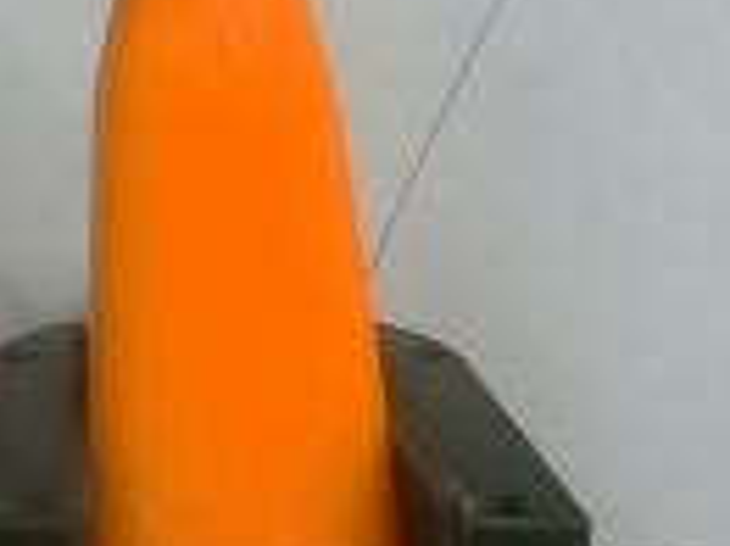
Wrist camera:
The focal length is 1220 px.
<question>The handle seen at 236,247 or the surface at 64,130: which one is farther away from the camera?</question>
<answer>surface at 64,130</answer>
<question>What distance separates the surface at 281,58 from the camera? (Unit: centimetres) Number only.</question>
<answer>11.6</answer>
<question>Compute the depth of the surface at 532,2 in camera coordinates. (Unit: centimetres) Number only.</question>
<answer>22.1</answer>
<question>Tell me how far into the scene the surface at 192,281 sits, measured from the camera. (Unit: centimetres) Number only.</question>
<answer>9.5</answer>
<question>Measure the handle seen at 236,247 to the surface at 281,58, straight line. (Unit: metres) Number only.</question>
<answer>0.026</answer>
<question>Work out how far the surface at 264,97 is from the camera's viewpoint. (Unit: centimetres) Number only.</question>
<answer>11.2</answer>
